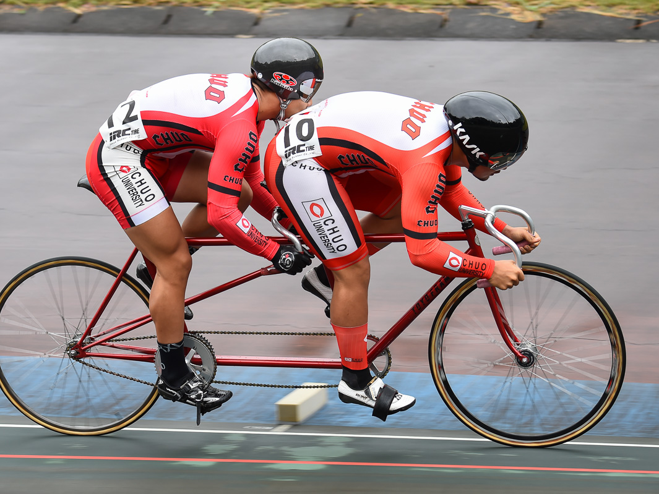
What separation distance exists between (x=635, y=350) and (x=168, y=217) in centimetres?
402

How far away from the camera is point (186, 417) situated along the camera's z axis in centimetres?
922

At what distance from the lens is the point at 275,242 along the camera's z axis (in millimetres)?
7589

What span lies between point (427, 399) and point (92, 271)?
212 cm

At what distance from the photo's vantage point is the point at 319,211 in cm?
742

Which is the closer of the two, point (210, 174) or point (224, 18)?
point (210, 174)

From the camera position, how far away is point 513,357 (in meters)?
8.16

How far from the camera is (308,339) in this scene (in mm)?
11015

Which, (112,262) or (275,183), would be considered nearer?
(275,183)

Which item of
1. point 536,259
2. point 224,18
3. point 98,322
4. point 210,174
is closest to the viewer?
point 210,174

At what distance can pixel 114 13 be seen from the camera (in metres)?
24.1

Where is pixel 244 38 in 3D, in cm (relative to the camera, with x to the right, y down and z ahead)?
(-114, -278, 2204)

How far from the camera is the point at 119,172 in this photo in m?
7.62

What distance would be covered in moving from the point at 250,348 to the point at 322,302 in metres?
1.56

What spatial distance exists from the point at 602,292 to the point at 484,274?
4970mm

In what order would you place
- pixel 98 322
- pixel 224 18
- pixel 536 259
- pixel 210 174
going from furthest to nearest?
1. pixel 224 18
2. pixel 536 259
3. pixel 98 322
4. pixel 210 174

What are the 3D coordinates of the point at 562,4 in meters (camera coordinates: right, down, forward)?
(3.15, -3.27, 22.36)

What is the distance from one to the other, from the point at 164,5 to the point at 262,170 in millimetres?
15737

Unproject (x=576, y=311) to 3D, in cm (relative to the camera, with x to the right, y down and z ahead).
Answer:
(117, 30, 782)

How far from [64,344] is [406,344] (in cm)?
288

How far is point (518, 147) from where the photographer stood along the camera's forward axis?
710 cm

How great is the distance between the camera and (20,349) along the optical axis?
8836 mm
